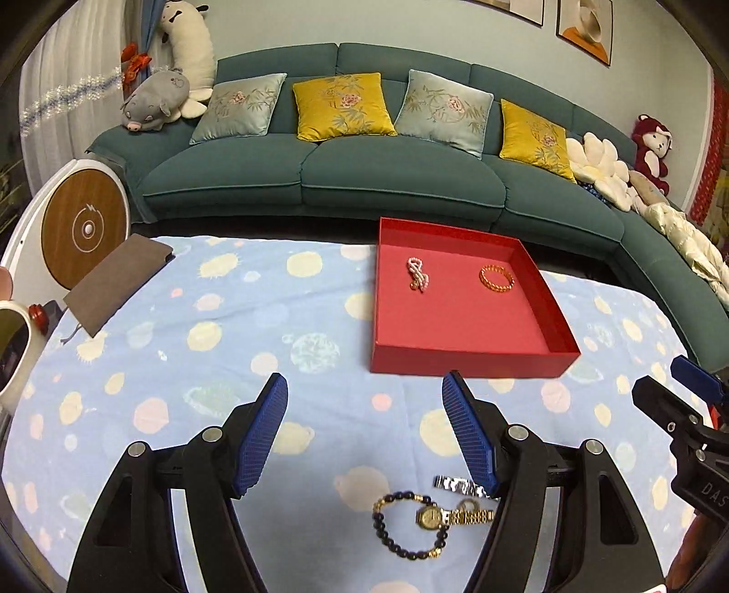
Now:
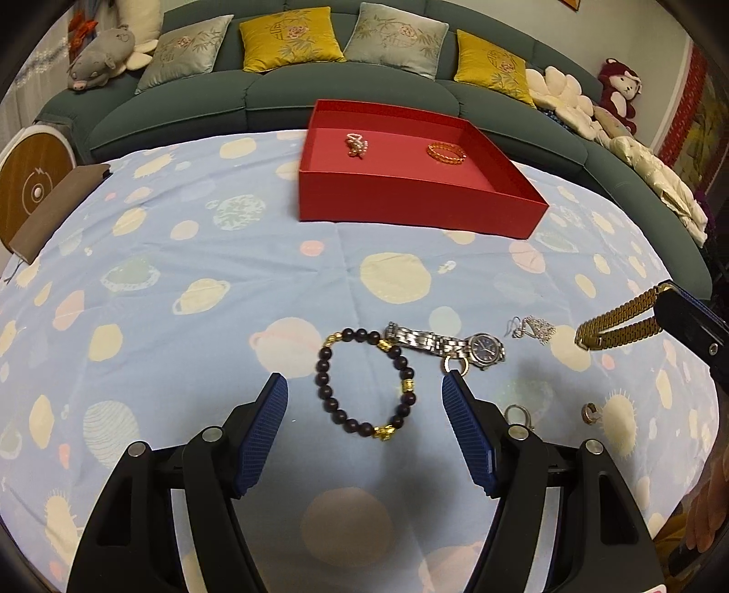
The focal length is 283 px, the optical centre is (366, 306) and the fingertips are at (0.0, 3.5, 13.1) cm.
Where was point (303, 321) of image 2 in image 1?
[374, 470]
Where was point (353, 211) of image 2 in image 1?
[416, 368]
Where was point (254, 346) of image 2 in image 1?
[337, 488]
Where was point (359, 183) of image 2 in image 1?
[424, 353]
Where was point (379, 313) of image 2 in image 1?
[431, 464]
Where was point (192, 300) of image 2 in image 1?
[282, 441]
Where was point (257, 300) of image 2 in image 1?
[337, 449]
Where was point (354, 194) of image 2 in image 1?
[420, 361]
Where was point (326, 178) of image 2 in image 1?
[399, 351]
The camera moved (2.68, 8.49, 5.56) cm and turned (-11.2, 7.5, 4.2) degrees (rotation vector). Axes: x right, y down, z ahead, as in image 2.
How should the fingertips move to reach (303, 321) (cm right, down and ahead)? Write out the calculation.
Same point in image 1: (374, 470)
Lens distortion: too large to triangulate
Depth: about 17.8 cm
Right of the camera = (x - centre x) * depth / focal length = (303 - 366) * 17.8 / 283 = -4.0 cm
Down from the camera = (y - centre y) * depth / focal length = (321 - 306) * 17.8 / 283 = 0.9 cm
From the fingertips = (right, down, depth) - fingertips = (-4.0, 0.9, 17.8) - (0.0, 3.5, 13.1) = (-4.0, -2.6, 4.7) cm
If I closed now, would that point be between the fingertips? no
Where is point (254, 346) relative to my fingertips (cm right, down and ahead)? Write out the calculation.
Same point in image 1: (337, 488)
Lens distortion: too large to triangulate
Depth: about 16.3 cm
Right of the camera: about -6.9 cm
Down from the camera: about 2.5 cm
From the fingertips = (right, down, depth) - fingertips = (-6.9, 2.5, 16.3) - (0.0, 3.5, 13.1) = (-6.9, -1.0, 3.2) cm
If I closed now, would that point be between the fingertips? no
